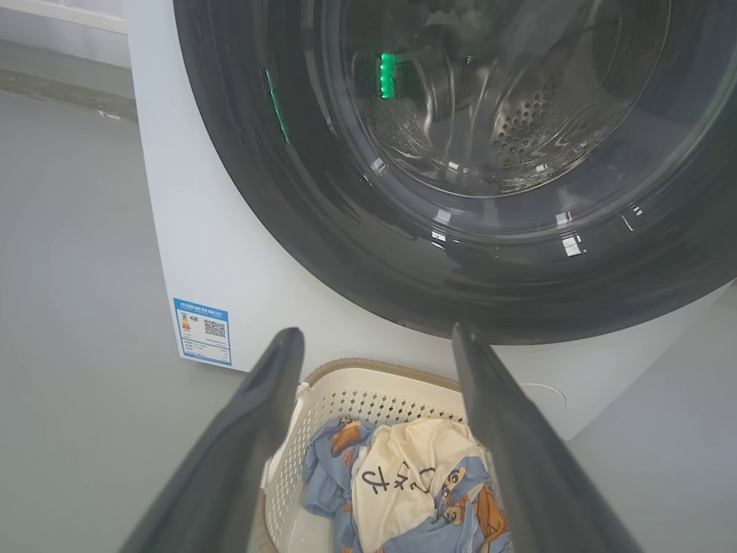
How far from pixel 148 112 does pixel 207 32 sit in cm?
10.8

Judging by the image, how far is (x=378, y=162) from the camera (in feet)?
1.18

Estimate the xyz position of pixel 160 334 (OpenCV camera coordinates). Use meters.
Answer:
(-0.323, 0.091, 0.600)

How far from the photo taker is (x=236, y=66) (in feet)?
0.93

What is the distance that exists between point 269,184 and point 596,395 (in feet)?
1.58

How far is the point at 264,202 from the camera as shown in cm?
34.1

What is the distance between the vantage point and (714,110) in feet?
0.87

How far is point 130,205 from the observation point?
2.825 feet

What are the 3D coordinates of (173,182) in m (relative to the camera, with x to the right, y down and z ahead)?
(-0.187, -0.090, 0.376)

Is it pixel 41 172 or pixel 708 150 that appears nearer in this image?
pixel 708 150

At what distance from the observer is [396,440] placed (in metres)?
0.42

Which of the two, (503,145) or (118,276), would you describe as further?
(118,276)

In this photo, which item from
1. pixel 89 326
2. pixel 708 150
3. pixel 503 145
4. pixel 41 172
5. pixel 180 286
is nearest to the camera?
pixel 708 150

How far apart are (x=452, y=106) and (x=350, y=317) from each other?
0.25 meters

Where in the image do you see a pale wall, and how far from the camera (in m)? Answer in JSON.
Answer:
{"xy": [11, 35], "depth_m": 1.307}

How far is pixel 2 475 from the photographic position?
16.00 inches

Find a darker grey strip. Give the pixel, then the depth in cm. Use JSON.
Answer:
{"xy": [13, 81], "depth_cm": 119.6}

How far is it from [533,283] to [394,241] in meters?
0.14

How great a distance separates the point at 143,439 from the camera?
46.6 cm
